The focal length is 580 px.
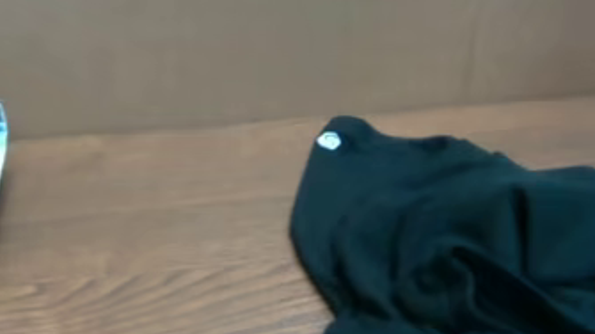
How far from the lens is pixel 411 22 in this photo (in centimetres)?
62.4

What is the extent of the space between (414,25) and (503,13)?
3.83 inches

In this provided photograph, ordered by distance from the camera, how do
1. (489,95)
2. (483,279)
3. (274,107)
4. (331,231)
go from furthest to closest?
1. (489,95)
2. (274,107)
3. (331,231)
4. (483,279)

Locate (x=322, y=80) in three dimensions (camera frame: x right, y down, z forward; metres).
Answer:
(0.025, -0.091, 0.630)

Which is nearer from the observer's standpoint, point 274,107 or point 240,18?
point 240,18

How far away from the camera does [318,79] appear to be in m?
0.628

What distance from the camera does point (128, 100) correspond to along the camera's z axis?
0.594m

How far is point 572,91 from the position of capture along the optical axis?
70.6cm

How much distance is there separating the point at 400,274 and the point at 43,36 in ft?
1.363

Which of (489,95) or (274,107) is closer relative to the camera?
(274,107)

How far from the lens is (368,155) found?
546 mm

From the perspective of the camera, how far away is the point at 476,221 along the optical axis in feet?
1.135

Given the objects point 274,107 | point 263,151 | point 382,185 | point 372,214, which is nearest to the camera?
point 372,214

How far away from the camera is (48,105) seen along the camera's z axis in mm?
578

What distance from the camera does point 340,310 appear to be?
35.7 cm

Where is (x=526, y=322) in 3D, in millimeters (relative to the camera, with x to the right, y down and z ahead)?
(124, 85, 328)

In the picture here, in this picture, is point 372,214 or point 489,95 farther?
point 489,95

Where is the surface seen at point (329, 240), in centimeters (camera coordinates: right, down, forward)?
(2.2, 5.3, 41.6)

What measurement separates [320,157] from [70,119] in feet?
0.879

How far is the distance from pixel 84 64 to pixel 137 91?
6.0 centimetres

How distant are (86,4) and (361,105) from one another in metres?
0.307

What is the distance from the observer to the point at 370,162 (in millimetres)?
534
